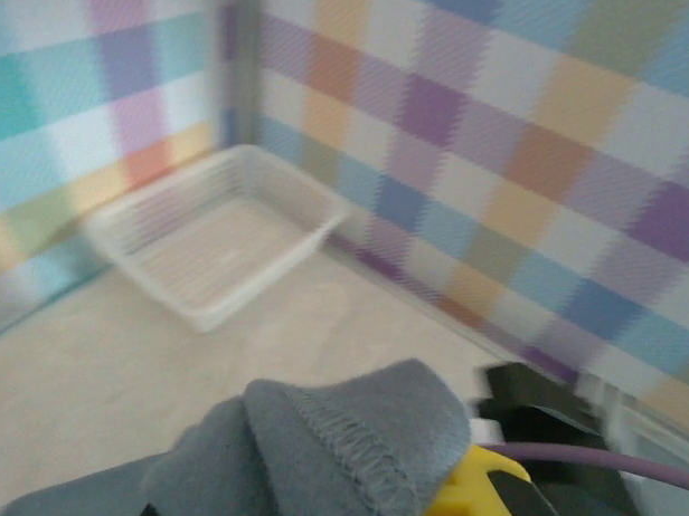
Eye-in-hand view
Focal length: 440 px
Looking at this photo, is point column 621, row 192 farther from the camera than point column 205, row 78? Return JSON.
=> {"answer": false}
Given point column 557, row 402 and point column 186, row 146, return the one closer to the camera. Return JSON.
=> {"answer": "point column 557, row 402"}
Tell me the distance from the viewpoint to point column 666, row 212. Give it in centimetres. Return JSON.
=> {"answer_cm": 53.5}
